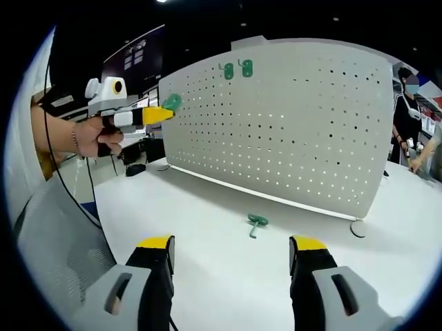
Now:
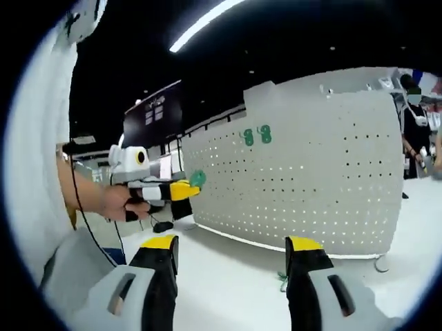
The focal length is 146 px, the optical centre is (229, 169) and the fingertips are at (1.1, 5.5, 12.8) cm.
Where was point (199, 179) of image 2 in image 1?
[174, 103]
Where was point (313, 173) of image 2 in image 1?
[294, 123]
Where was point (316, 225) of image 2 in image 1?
[291, 179]
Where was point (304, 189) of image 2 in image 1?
[282, 139]
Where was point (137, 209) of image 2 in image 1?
[110, 140]
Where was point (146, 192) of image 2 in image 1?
[117, 118]
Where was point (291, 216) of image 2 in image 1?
[265, 166]
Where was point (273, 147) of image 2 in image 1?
[254, 82]
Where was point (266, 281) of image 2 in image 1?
[236, 225]
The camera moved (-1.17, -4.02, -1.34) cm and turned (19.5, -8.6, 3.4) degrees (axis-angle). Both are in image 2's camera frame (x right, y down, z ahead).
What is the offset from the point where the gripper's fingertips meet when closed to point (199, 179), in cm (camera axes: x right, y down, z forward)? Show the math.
In image 1: (174, 103)
Lens distortion: too large to triangulate
Estimated depth ≈ 24.0 cm
Right of the camera = (x − centre x) × depth ÷ focal length = (199 − 229) × 24.0 ÷ 146 = -4.9 cm
Down from the camera = (y − centre y) × depth ÷ focal length = (179 − 169) × 24.0 ÷ 146 = 1.6 cm
From the fingertips = (right, down, depth) − fingertips = (-4.9, 1.6, 24.0) − (1.1, 5.5, 12.8) = (-6.0, -3.9, 11.2) cm
If I closed now, would that point be between the fingertips? no
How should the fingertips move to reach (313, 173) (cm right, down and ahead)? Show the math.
In image 1: (294, 123)
Lens distortion: too large to triangulate
Estimated depth ≈ 27.2 cm
Right of the camera ≈ 17.8 cm
Down from the camera ≈ 0.9 cm
From the fingertips = (right, down, depth) − fingertips = (17.8, 0.9, 27.2) − (1.1, 5.5, 12.8) = (16.7, -4.6, 14.4) cm
If I closed now, would that point be between the fingertips? no
